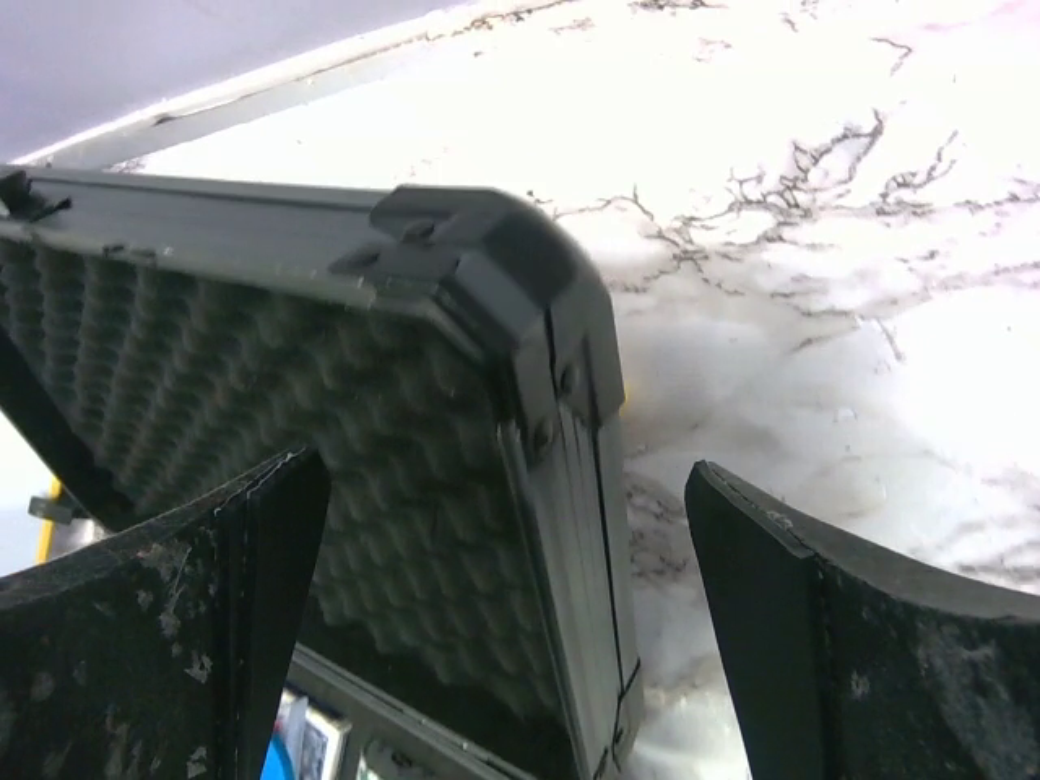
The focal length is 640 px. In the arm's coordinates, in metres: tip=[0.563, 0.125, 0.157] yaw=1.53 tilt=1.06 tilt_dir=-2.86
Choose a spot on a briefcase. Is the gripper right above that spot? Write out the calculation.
Briefcase: at (200, 329)
Going straight down, the gripper lands at: (674, 467)
Error right in the picture ≈ -0.106 m
Error up in the picture ≈ 0.047 m
Picture right, in the arm's axes = (cos(yaw), sin(yaw)) = (cos(1.53), sin(1.53)) = (0.041, 0.999)
Picture up, in the arm's axes = (-sin(yaw), cos(yaw)) = (-0.999, 0.041)
Move = error right × picture right + error up × picture up = -0.106 × (0.041, 0.999) + 0.047 × (-0.999, 0.041) = (-0.051, -0.104) m
New position = tip + move = (0.563, 0.125) + (-0.051, -0.104) = (0.512, 0.021) m
Length of the move = √((-0.051)² + (-0.104)²) = 0.116 m
Lined up (within 0.02 m)? 0.116 ≥ 0.02, so no
